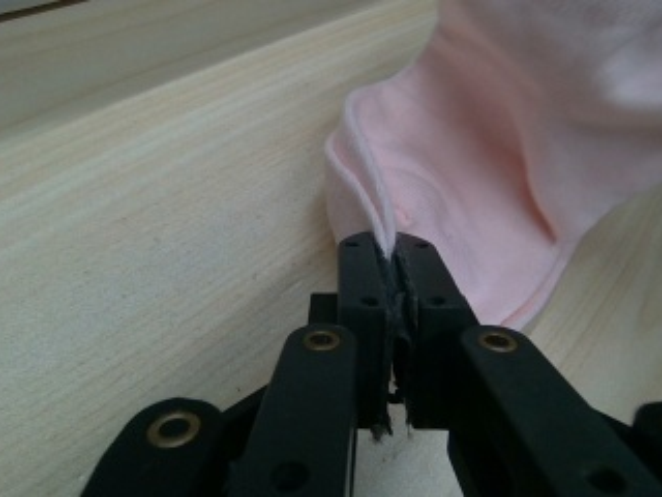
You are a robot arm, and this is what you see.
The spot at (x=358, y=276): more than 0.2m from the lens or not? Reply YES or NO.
NO.
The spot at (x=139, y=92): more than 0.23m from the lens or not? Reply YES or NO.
NO.
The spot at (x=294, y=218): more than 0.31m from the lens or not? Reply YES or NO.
NO.
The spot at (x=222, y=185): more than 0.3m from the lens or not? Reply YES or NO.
NO.
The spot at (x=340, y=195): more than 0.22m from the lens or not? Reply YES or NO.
NO.
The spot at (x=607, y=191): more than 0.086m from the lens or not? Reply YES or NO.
YES.
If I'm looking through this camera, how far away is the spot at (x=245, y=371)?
Approximately 0.11m.
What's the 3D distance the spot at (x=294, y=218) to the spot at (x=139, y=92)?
Approximately 0.06m.
